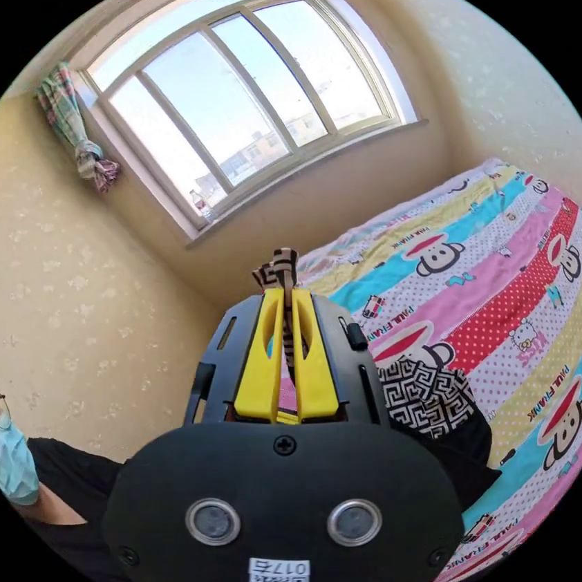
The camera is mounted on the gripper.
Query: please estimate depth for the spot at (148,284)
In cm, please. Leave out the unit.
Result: 99
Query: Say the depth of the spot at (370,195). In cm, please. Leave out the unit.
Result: 108
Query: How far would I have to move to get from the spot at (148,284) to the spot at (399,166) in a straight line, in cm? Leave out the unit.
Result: 173
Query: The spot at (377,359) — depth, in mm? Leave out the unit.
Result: 430
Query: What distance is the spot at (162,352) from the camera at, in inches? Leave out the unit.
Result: 34
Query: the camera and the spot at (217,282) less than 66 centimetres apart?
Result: Nope.
